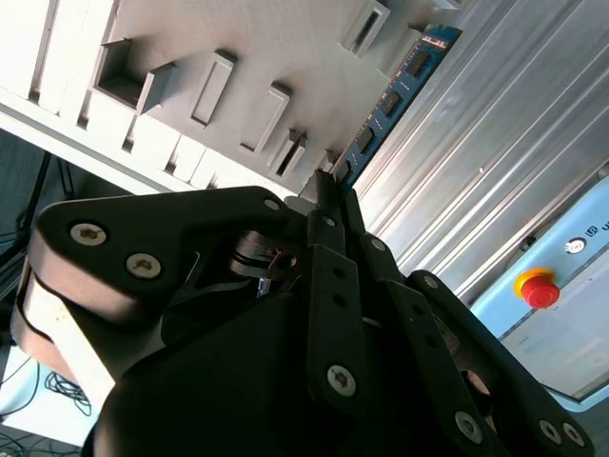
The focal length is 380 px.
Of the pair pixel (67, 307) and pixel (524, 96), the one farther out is pixel (524, 96).
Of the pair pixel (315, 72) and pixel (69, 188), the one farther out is pixel (69, 188).
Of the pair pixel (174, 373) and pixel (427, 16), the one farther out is pixel (427, 16).
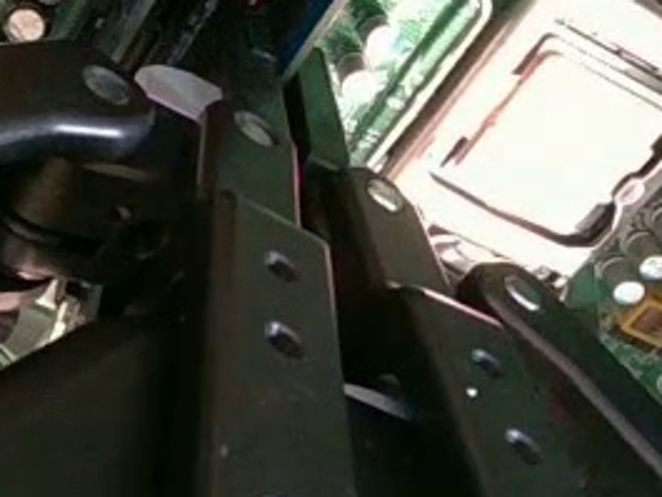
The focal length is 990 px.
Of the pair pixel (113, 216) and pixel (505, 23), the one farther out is pixel (505, 23).
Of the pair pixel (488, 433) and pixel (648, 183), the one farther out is pixel (648, 183).
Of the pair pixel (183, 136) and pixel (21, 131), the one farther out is pixel (183, 136).
